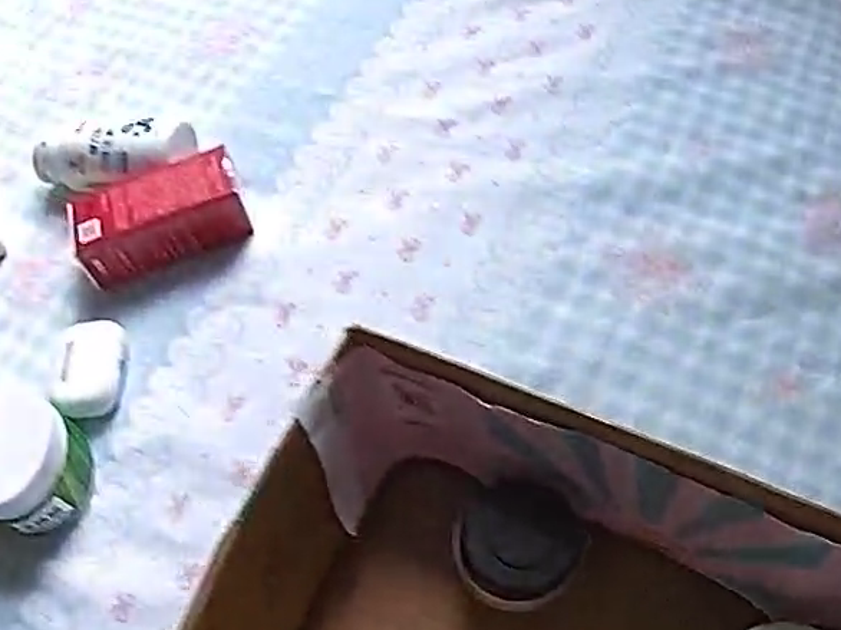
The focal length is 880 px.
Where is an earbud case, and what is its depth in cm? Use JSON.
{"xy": [91, 366], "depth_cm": 45.9}
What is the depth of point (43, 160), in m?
0.507
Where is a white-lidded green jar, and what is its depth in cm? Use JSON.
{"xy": [13, 458], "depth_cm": 39.9}
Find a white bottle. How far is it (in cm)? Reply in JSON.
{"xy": [112, 152], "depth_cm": 49.5}
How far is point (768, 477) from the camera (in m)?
0.432
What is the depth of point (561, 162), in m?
0.522
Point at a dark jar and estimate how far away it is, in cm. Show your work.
Position in the image: (518, 546)
Edge pixels: (478, 599), (551, 493)
Apparent size = √((551 - 478)² + (599 - 493)²) = 129 px
Real size ≈ 5.6 cm
Depth = focal length · real size / apparent size = 880 · 5.6 / 129 = 38.2 cm
